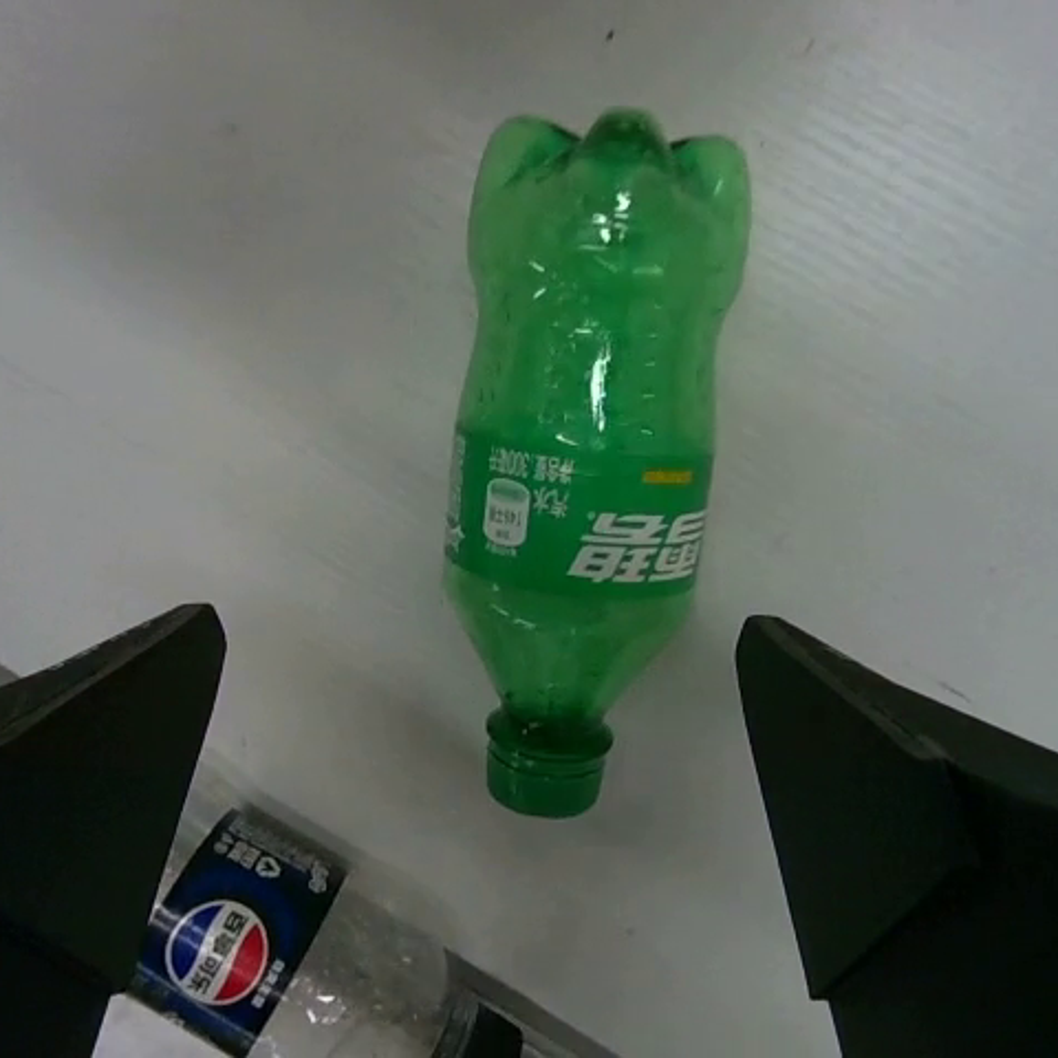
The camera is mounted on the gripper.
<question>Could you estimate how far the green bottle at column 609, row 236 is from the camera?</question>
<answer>17.4 centimeters</answer>
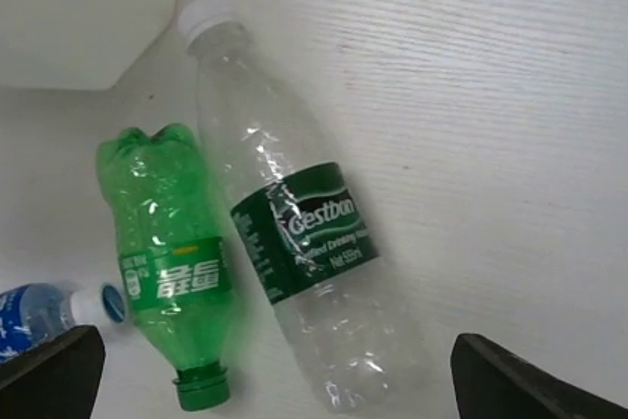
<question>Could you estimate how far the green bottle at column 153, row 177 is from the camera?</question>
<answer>31.7 centimeters</answer>
